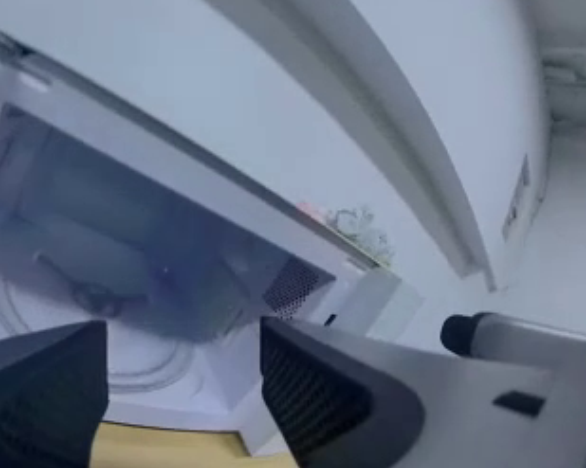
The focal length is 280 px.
> If I'm looking through this camera, how far away is the surface at [55, 216]? Answer in a sentence.
From the lens, the surface at [55, 216] is about 12.4 inches away.
> Now find how far the surface at [399, 307] is from the surface at [260, 160]. Answer in a sentence.
The surface at [260, 160] and the surface at [399, 307] are 20.6 inches apart.
> how far between the surface at [245, 268] and the surface at [55, 216]
Answer in a sentence.
A straight line from the surface at [245, 268] to the surface at [55, 216] would be 11.3 inches long.
> Which is the more distant of the surface at [50, 165] and the surface at [412, 90]? Answer in a sentence.
Measured from the camera, the farther of the surface at [50, 165] and the surface at [412, 90] is the surface at [412, 90].
> For the surface at [260, 160] and the surface at [122, 88], how much farther from the camera is the first? Answer in a sentence.
The surface at [260, 160] is farther from the camera than the surface at [122, 88] by 10.4 inches.
> Let me know the depth of the surface at [399, 307]. Tell me briefly.
The surface at [399, 307] sits 11.8 inches from the camera.
> What is the distance between the surface at [122, 88] and the surface at [412, 90], measured point to point? Answer in a sentence.
distance from the surface at [122, 88] to the surface at [412, 90] is roughly 29.9 inches
> Depth of the surface at [245, 268] from the viewer? Answer in a sentence.
Measured from the camera, the surface at [245, 268] is 13.5 inches away.
